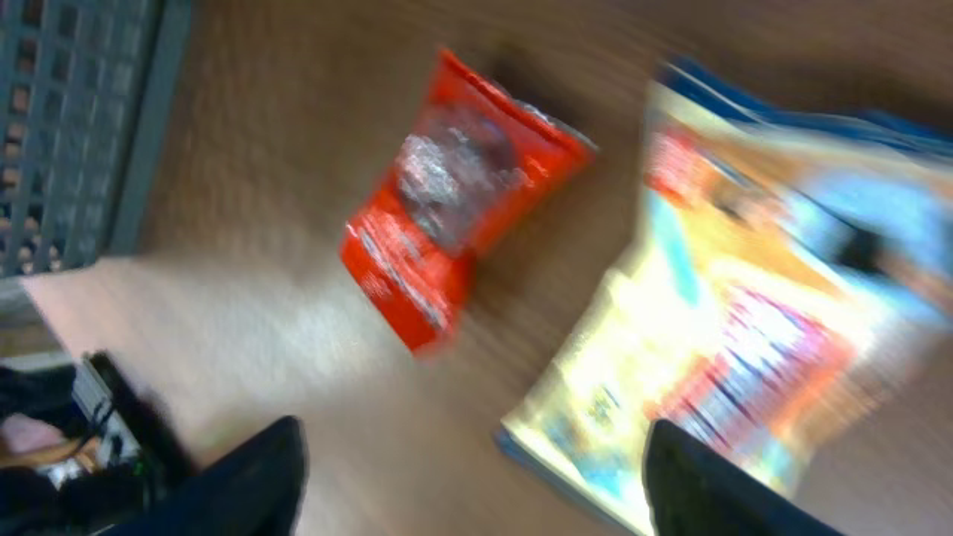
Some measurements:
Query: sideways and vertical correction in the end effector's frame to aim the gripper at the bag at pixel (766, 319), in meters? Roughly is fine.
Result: Right 0.12 meters, then down 0.03 meters.
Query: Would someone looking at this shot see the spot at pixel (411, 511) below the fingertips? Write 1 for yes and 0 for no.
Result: 1.
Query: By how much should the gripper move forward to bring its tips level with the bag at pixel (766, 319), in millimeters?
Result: 96 millimeters.
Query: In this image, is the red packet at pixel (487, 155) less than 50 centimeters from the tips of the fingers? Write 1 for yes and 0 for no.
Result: 1
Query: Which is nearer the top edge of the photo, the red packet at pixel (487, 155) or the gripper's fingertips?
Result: The red packet at pixel (487, 155).
